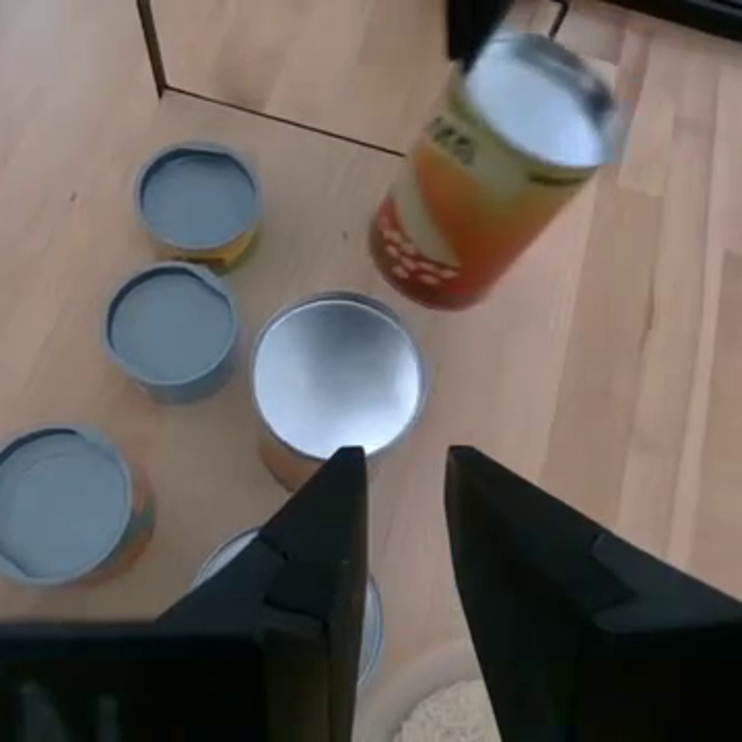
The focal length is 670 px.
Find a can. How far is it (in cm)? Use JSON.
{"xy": [508, 153], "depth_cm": 22.7}
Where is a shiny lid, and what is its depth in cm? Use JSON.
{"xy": [339, 363], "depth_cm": 25.5}
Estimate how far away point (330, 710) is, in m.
0.070
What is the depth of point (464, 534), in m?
0.097
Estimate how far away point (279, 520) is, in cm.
7.8
